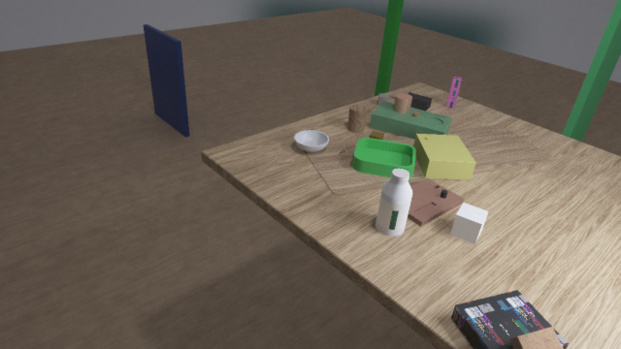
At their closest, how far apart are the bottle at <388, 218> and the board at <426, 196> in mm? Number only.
23
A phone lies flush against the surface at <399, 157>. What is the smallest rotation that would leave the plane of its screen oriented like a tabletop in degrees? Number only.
2
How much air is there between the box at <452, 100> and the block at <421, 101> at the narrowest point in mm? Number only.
51
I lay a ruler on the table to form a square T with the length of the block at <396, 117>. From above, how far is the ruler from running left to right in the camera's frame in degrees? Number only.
66
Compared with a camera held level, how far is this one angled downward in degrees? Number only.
32
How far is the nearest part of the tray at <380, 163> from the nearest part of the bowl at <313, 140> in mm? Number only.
67
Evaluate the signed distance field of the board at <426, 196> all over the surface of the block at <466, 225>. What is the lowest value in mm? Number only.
32
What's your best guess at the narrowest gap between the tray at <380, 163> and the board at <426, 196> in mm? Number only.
28
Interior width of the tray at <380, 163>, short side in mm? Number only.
102
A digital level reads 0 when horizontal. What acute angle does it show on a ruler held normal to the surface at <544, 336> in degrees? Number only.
62
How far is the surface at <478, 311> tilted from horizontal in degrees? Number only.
0
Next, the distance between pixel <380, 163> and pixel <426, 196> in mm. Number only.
124
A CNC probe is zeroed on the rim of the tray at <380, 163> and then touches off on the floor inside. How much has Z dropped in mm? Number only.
24
